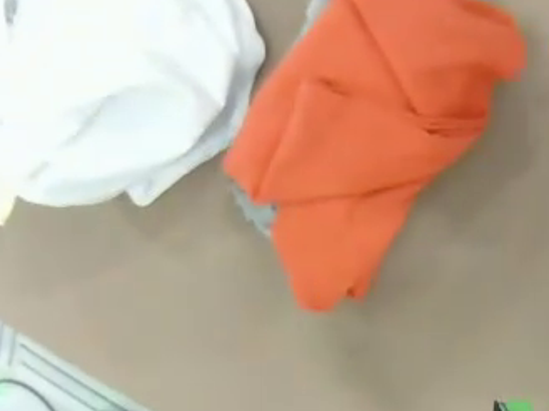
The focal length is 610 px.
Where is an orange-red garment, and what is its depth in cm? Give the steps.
Location: (372, 106)
Edges: (265, 79), (434, 176)
Size in the image = sqrt((434 - 265)^2 + (176 - 79)^2) = 195 px
True size ≈ 15.9 cm
Depth = focal length * true size / size in the image = 610 * 15.9 / 195 = 49.7 cm
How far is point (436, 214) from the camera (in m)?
0.538
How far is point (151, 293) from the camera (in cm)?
62.5
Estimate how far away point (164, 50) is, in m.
0.452
